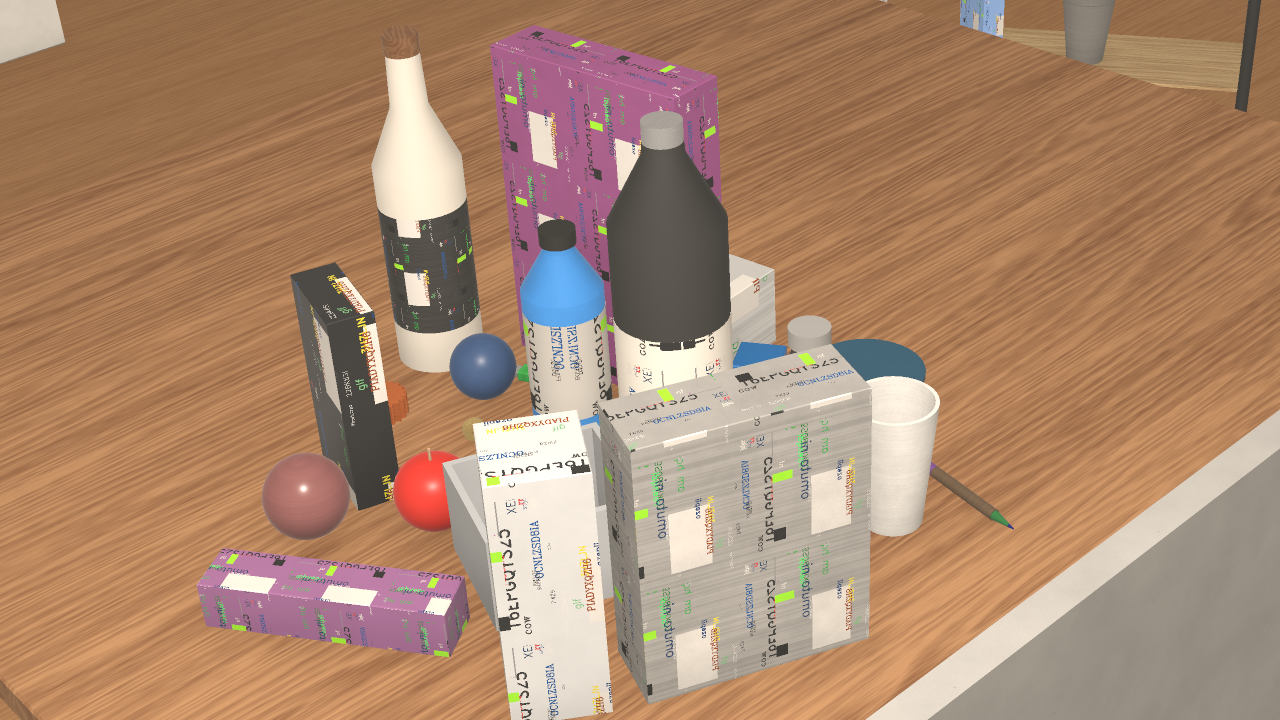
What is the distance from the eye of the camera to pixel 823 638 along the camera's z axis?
125.0 cm

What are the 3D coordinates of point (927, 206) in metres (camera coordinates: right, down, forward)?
(0.285, -0.152, 1.807)

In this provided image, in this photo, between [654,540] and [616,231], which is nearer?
[654,540]

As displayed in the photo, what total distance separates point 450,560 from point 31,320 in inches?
22.97

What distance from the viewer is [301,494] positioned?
4.457ft

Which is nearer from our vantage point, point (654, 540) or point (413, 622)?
point (654, 540)

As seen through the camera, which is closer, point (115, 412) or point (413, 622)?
point (413, 622)

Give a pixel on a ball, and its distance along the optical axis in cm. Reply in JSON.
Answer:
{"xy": [305, 496], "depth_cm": 135.9}

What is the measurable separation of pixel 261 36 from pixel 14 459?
2.77 metres

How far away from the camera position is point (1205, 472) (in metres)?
0.97

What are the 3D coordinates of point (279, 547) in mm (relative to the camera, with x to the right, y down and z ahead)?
(-276, 143, 1394)

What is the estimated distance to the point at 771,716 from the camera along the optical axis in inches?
47.51

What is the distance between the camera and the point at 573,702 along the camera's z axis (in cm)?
120.8

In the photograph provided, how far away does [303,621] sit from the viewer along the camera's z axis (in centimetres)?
129.1

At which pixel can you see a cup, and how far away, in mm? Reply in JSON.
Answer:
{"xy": [901, 452], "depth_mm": 1313}

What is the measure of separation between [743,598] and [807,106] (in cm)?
93.7

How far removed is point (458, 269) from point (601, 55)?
0.23 metres

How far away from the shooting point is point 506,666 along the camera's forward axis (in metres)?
1.18

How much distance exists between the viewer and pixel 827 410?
115.2cm
